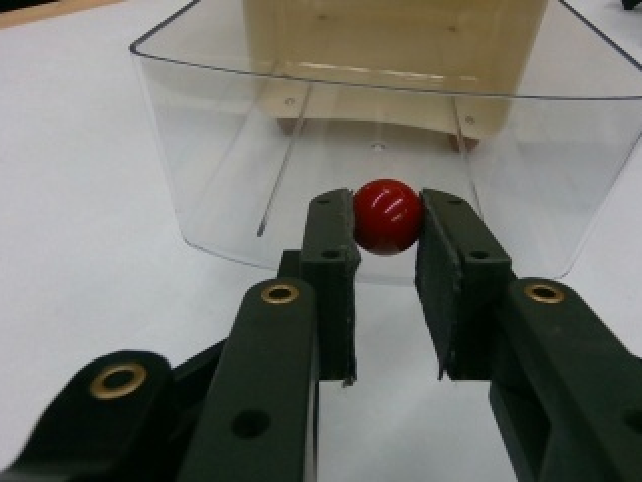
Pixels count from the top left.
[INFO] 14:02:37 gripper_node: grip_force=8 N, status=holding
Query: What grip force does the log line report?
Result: 8 N
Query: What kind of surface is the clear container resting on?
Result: A plain white surface
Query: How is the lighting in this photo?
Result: The scene is brightly and fairly evenly lit.
Query: Now find how far the red knob at (x=388, y=213) is from the point at (x=27, y=268). I need it in meters.
Result: 0.15
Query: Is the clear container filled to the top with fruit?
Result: No, it isn't.
